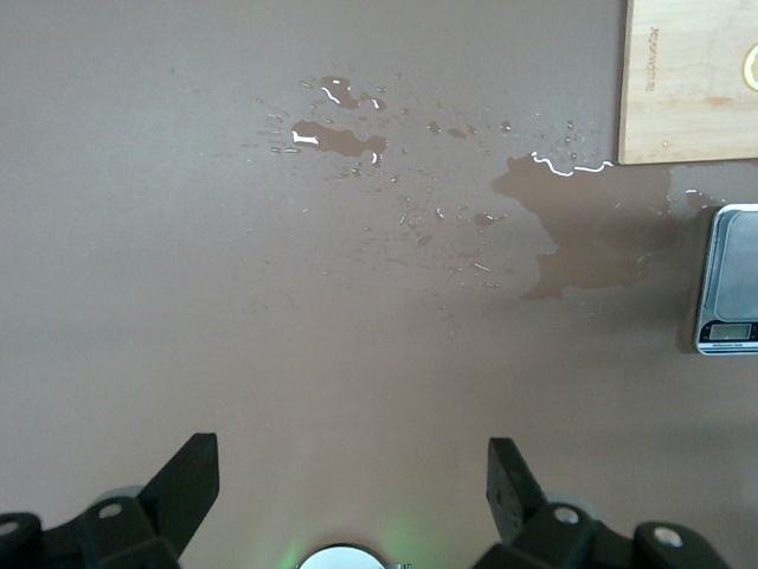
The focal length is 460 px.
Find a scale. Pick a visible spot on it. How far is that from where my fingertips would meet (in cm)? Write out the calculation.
Where the fingertips would meet: pixel (353, 463), depth ≈ 16.4 cm
Scale: pixel (727, 317), depth ≈ 59.5 cm
Ahead = object depth - fingertip depth = 59.5 - 16.4 = 43.1 cm
Right of the fingertips ≈ 46.2 cm
Down from the fingertips ≈ -2.6 cm
Total distance = √(ahead² + right² + down²) = √(43.1² + 46.2² + (-2.6)²) = 63.2 cm
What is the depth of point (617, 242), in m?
0.606
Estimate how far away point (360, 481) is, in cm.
68.4
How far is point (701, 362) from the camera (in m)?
0.649
